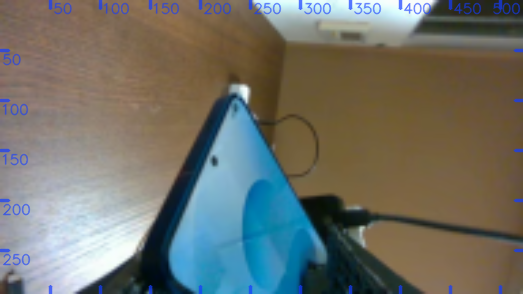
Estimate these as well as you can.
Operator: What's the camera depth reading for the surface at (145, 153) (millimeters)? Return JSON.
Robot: {"answer_mm": 365}
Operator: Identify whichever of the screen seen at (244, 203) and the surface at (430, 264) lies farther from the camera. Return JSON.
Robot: {"answer": "surface at (430, 264)"}
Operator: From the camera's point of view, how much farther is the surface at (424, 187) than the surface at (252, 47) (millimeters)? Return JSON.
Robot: {"answer_mm": 153}
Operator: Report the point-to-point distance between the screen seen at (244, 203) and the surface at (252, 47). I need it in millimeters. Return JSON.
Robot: {"answer_mm": 616}
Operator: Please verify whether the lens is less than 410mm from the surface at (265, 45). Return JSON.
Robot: {"answer": false}
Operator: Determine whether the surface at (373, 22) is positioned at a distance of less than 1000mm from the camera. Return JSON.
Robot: {"answer": true}
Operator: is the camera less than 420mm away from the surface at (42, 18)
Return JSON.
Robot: {"answer": true}
